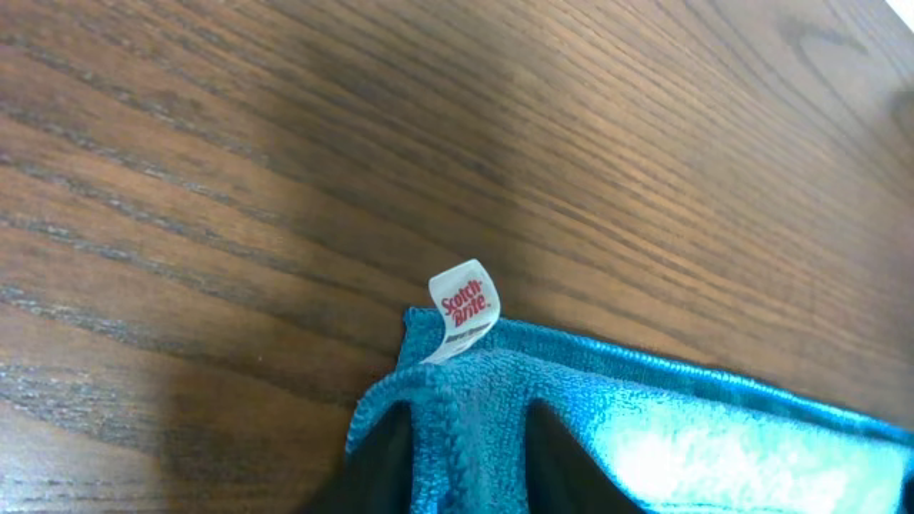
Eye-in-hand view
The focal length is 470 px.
Query: Camera distance of the small white tag near (463, 310)? Use cm. Digits only.
Result: 12.8
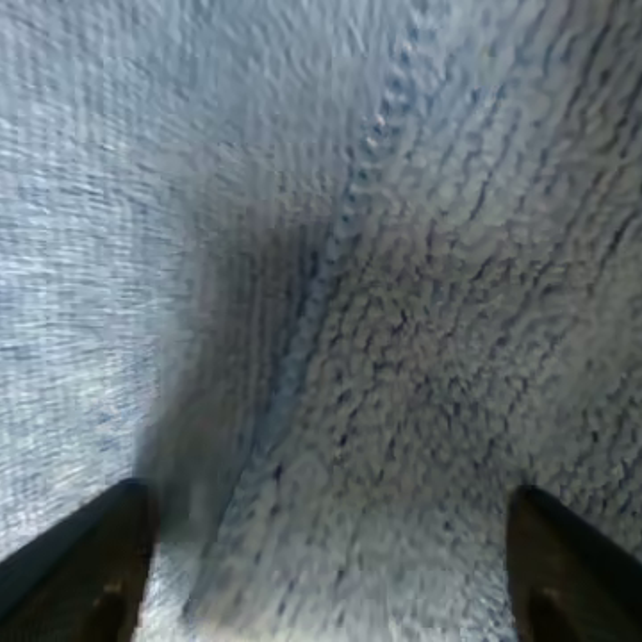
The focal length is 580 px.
Query: Camera distance of the cloth near (510, 268)? Use cm. Digits only.
Result: 8.8
